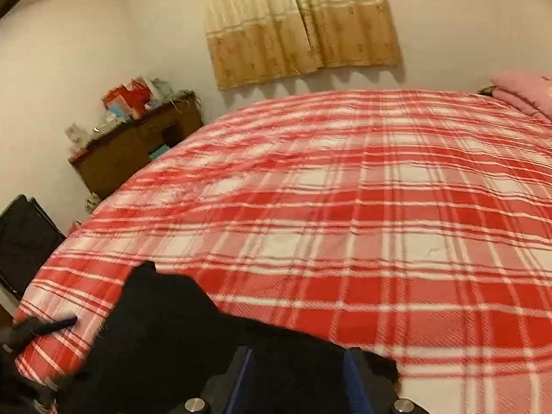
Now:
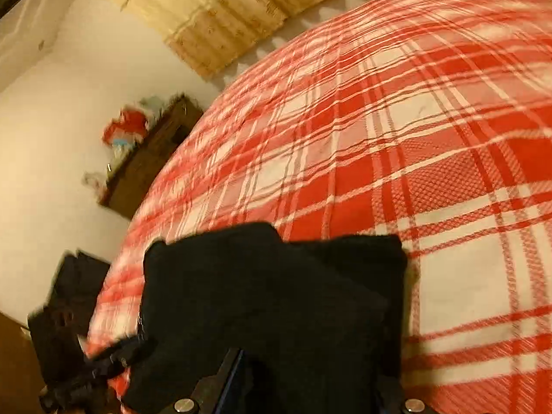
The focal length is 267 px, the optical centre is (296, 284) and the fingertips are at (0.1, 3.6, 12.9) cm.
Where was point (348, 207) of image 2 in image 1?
[355, 319]
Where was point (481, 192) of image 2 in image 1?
[459, 345]
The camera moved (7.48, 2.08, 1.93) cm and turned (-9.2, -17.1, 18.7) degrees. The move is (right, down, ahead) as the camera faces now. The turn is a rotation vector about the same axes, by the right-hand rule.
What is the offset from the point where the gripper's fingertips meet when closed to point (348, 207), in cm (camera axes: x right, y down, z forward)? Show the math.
Same point in image 1: (355, 319)
Lens distortion: small
Corrected for the turn = (355, 319) rotated by (9.2, 17.1, -18.7) degrees = (448, 241)
Shift in x = 448 - 348 = 100 px
Pixels from centre = 448 - 296 = 152 px
Depth = (focal length * move right - pixels from centre * move ahead) / shift = (267 * 7.48 - 152 * 1.93) / 100 = (1997.16 - 293.36) / 100 = 1703.8 / 100 = 17.0 cm
Right of the camera ≈ 3.4 cm
Down from the camera ≈ -5.2 cm
Offset = (right, down, depth) - fingertips = (3.4, -5.2, 17.0) - (0.1, 3.6, 12.9) = (3.3, -8.8, 4.1) cm
Would the fingertips close on that exact spot? no
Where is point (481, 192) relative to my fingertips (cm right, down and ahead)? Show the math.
Same point in image 1: (459, 345)
Lens distortion: noticeable, but triangulation still works here
Corrected for the turn = (459, 345) rotated by (9.2, 17.1, -18.7) degrees = (602, 227)
Shift in x = 602 - 481 = 121 px
Pixels from centre = 602 - 296 = 306 px
Depth = (focal length * move right - pixels from centre * move ahead) / shift = (267 * 7.48 - 306 * 1.93) / 121 = (1997.16 - 590.58) / 121 = 1406.58 / 121 = 11.6 cm
Right of the camera ≈ 10.3 cm
Down from the camera ≈ -5.2 cm
Offset = (right, down, depth) - fingertips = (10.3, -5.2, 11.6) - (0.1, 3.6, 12.9) = (10.2, -8.8, -1.3) cm
Would the fingertips close on that exact spot? no
